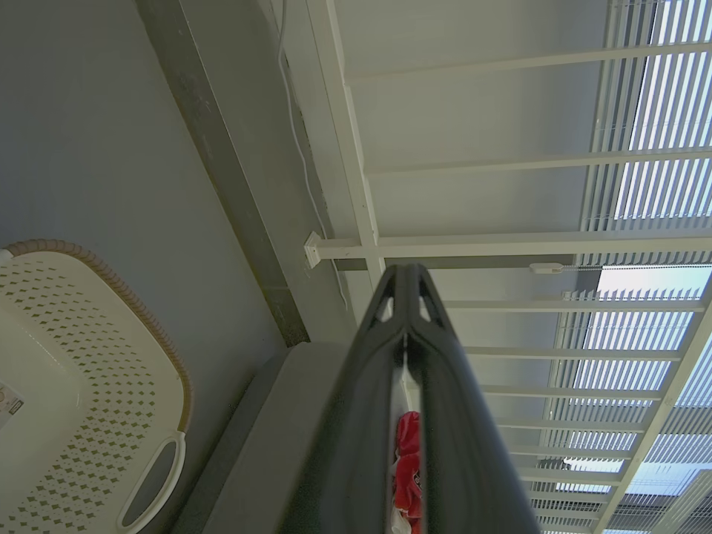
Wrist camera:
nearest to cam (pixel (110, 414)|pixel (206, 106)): pixel (110, 414)
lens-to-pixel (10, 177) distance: 41 cm
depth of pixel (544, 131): 87 cm
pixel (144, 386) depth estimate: 48 cm
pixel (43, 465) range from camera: 43 cm
